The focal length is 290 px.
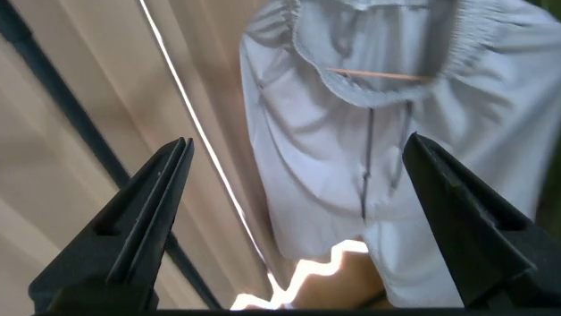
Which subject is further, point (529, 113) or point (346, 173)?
point (346, 173)

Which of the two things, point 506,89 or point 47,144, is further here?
point 47,144

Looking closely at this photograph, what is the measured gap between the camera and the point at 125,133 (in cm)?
51.9

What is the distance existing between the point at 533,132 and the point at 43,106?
0.65 meters

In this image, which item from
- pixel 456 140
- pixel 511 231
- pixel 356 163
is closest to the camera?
pixel 511 231

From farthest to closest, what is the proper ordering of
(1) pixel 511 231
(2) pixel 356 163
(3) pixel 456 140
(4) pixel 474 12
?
(2) pixel 356 163 → (3) pixel 456 140 → (4) pixel 474 12 → (1) pixel 511 231

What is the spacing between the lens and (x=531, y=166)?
0.32 m

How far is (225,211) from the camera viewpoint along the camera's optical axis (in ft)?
2.44

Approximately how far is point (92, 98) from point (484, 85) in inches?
21.52

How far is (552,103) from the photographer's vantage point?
284 millimetres

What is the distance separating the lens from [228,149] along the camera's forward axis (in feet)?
2.09

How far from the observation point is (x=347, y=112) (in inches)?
16.90

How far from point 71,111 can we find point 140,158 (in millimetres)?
300

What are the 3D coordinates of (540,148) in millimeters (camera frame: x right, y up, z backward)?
(277, 10, -308)

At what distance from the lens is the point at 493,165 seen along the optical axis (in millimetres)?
341

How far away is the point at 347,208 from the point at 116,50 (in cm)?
46.1

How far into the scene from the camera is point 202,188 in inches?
26.13

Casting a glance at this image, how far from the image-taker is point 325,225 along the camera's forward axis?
61.4 cm

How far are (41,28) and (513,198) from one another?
2.162ft

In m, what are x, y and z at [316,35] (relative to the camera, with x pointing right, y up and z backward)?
(0.051, 0.174, -0.410)

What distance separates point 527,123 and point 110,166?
447mm

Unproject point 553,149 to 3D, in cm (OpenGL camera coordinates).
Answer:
(29.0, 0.9, -30.9)

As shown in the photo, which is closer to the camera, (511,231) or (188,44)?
(511,231)
